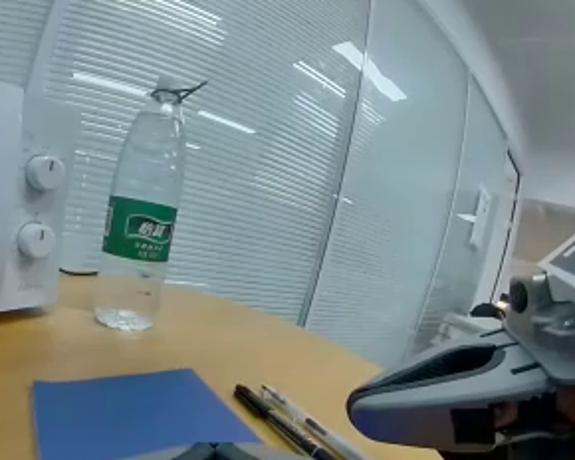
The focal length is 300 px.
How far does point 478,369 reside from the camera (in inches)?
5.42

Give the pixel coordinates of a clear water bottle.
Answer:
(139,211)

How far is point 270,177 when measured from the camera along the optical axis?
105.7 centimetres

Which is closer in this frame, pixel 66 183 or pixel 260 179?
pixel 66 183

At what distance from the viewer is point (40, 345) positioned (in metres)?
0.21

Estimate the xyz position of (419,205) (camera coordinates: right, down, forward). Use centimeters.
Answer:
(69.7, -14.4, 163.6)

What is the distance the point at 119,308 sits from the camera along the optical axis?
0.31 m

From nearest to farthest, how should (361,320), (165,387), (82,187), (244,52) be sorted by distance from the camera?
(165,387), (82,187), (244,52), (361,320)

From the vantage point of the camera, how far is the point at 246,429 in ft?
0.64

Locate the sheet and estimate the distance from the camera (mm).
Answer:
[127,415], 165 mm

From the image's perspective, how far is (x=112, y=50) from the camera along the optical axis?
69.5 cm

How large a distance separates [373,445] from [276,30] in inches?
47.19

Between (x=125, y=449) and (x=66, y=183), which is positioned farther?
(x=66, y=183)

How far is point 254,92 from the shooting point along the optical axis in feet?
3.26

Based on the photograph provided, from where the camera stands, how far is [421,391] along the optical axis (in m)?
0.14

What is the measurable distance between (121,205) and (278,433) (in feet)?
0.94

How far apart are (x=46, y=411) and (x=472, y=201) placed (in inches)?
95.92

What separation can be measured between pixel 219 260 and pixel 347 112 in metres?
0.81

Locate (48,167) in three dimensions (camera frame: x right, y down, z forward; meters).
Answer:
(-0.237, -0.077, 0.250)
